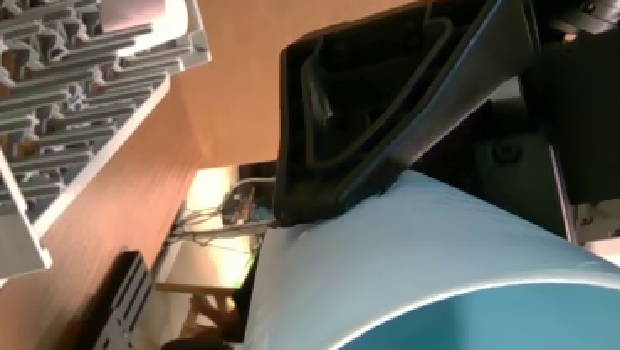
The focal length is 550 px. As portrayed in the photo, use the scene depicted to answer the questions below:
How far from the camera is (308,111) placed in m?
0.13

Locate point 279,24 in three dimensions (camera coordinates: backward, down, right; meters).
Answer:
(-0.850, -0.230, -0.050)

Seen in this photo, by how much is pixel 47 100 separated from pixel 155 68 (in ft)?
0.79

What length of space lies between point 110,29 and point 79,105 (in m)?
0.12

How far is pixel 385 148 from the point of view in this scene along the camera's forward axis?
0.11m

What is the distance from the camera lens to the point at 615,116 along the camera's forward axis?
160 millimetres

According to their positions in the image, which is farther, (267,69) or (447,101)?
(267,69)

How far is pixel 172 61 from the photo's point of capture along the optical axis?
2.343 feet

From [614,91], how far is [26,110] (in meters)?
0.42

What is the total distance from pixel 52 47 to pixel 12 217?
249mm

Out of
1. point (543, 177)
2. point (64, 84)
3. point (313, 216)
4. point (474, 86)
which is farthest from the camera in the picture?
point (64, 84)

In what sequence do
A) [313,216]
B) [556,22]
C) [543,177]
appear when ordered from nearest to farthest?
[313,216], [543,177], [556,22]

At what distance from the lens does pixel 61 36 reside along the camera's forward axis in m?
0.53

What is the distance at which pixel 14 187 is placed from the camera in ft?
1.03

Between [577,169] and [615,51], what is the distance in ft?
0.11

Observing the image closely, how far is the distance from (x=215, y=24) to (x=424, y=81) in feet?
2.55

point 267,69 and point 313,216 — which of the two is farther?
point 267,69

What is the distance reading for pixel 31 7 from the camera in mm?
503

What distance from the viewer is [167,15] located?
2.017 ft

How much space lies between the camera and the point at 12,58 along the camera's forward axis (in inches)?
18.50

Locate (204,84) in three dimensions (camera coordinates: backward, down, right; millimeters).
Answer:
(-902, -150, -179)

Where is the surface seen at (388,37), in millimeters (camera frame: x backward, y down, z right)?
(-146, -35, 19)

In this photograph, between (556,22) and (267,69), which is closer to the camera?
(556,22)
